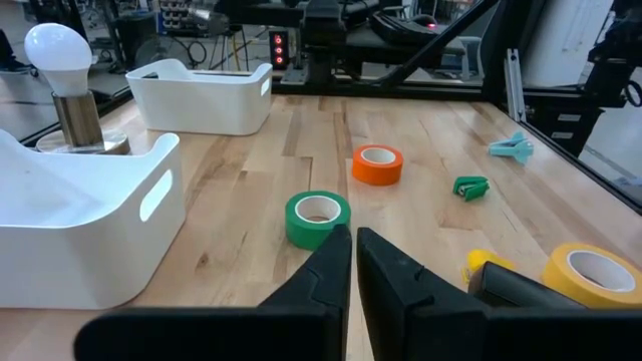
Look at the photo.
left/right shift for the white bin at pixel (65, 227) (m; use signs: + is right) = -0.16
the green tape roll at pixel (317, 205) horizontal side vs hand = left
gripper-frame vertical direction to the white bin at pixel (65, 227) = down
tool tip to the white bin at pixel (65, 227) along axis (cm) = 6
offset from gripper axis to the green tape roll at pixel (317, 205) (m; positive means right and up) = (-0.02, -0.07)
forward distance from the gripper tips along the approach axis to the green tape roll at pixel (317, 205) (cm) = 20
